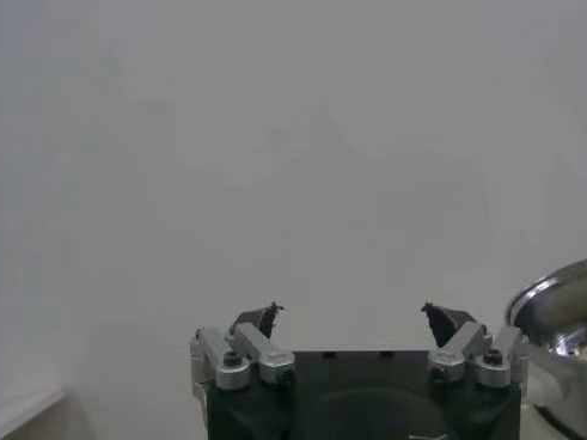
[INFO] foreground pick, the surface at (170, 378) vs the steamer near (569, 287): The steamer near (569, 287)
[INFO] the surface at (540, 270) camera distance: 60.2 centimeters
[INFO] camera depth of the surface at (29, 37): 65.3 centimeters
[INFO] depth to the surface at (148, 44): 63.9 centimeters
[INFO] the surface at (581, 371) z distance from camera: 25.5 centimeters
[INFO] viewer distance to the surface at (554, 66): 57.8 centimeters
[INFO] est. distance the surface at (289, 105) to the surface at (29, 37): 42.1 centimeters
